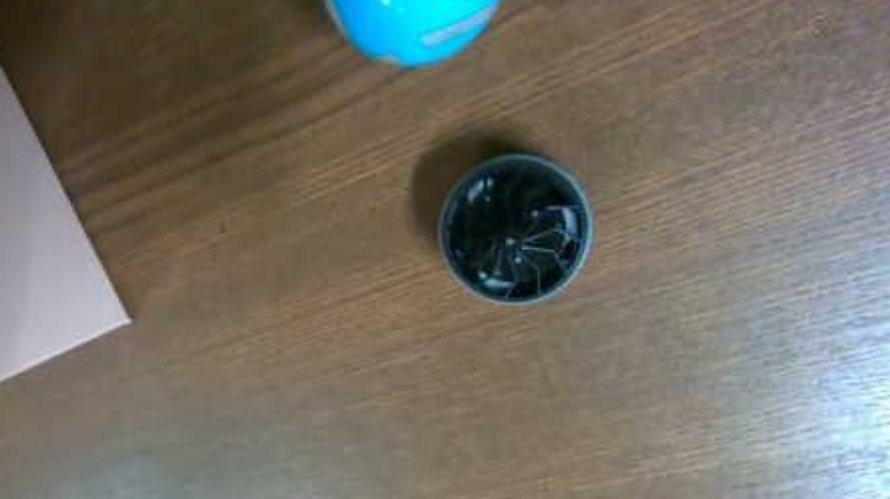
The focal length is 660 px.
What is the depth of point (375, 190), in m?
0.264
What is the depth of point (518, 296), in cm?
24.0
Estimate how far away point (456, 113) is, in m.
0.247
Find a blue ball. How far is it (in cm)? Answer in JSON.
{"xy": [409, 17], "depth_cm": 19.3}
